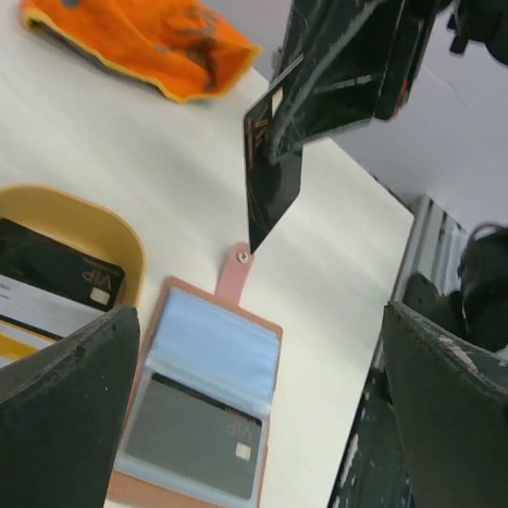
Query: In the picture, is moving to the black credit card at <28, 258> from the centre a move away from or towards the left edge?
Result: towards
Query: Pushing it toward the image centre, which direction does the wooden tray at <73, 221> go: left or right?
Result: right
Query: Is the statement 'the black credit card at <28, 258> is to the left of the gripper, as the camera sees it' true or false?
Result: true
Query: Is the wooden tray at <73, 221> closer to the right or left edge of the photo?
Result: left
